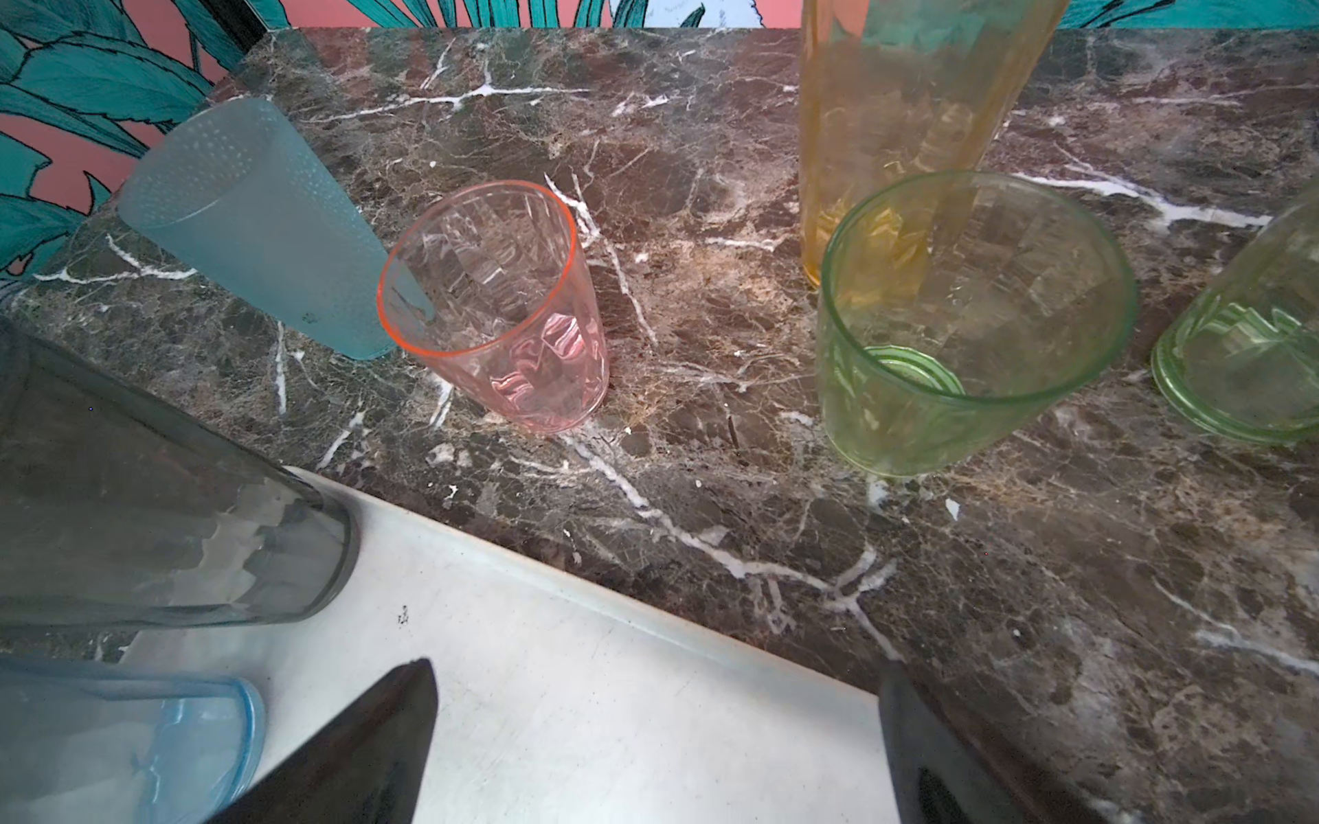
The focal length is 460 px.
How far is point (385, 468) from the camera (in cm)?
26.2
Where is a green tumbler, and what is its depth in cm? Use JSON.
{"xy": [964, 321], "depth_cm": 19.8}
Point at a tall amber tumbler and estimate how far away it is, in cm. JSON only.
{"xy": [892, 129], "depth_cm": 16.2}
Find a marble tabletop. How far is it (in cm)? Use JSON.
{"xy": [1070, 570], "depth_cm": 18.2}
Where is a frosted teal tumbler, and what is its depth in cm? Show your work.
Pixel: (256, 222)
Endpoints: (238, 297), (324, 166)
Span in the image = sqrt((324 - 238)^2 + (297 - 166)^2) = 157 px
Real span ≈ 7.5 cm
Distance = focal length * real span / span in the image = 460 * 7.5 / 157 = 22.0 cm
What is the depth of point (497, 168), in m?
0.35
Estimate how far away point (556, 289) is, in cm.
16.9
